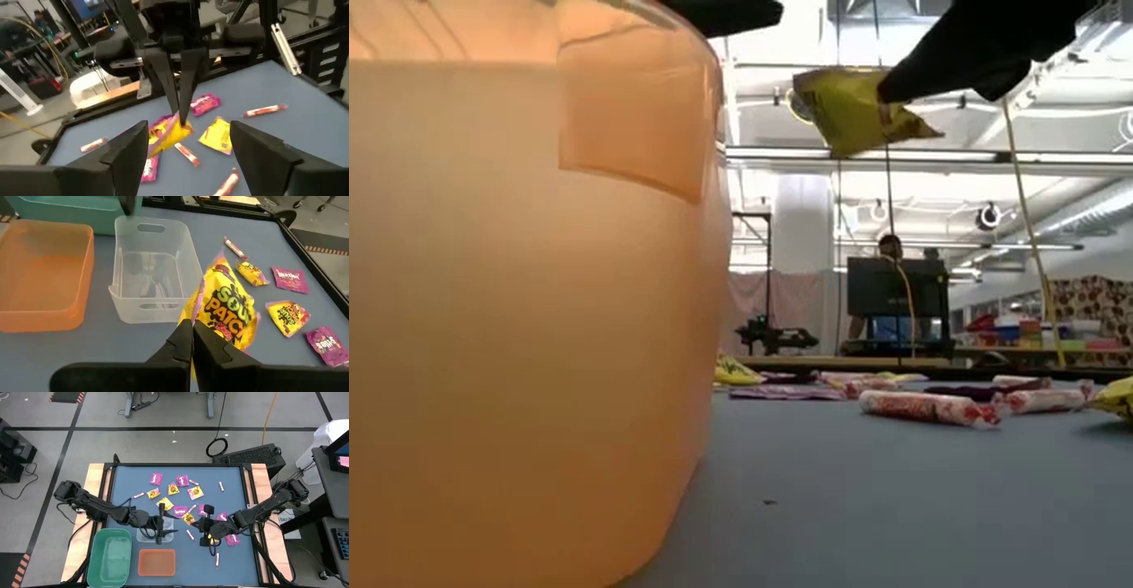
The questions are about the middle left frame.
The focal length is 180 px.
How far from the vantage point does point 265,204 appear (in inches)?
26.08

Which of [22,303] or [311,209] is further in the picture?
[311,209]

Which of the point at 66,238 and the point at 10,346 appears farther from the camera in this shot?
the point at 66,238

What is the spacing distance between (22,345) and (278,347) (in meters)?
0.405

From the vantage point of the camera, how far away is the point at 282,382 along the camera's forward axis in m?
0.036

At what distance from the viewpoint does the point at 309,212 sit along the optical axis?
119.54 inches

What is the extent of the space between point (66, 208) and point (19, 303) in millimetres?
189

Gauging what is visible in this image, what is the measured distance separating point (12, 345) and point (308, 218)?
3780 millimetres

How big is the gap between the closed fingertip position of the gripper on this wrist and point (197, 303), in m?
0.014

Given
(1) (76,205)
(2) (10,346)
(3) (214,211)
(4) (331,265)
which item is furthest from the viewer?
(4) (331,265)

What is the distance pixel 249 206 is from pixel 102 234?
1.691ft

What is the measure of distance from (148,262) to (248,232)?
34.2 centimetres

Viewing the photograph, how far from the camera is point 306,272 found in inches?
18.94

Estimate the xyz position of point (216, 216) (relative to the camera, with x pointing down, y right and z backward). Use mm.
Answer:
(-251, 131, -562)

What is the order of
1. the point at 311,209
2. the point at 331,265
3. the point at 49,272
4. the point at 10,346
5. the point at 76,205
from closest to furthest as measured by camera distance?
the point at 10,346 < the point at 49,272 < the point at 76,205 < the point at 331,265 < the point at 311,209

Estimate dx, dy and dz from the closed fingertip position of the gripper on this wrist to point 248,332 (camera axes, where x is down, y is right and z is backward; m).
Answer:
(0.010, 0.045, -0.025)

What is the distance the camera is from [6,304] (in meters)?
0.267

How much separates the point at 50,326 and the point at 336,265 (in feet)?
9.639

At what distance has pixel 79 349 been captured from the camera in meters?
0.254

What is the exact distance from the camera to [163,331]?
295mm

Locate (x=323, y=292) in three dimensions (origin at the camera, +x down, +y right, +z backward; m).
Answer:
(-0.008, 0.375, -0.442)

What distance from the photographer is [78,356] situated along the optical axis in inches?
9.74

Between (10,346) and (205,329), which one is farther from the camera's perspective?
(10,346)

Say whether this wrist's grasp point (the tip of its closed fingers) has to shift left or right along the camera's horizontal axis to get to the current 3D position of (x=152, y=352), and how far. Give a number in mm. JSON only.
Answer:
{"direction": "left", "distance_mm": 47}

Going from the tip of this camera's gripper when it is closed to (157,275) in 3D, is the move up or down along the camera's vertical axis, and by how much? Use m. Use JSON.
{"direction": "up", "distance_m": 0.060}

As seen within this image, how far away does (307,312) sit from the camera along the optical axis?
0.389m

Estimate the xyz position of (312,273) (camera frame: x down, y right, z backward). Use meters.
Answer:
(-0.060, 0.373, -0.478)
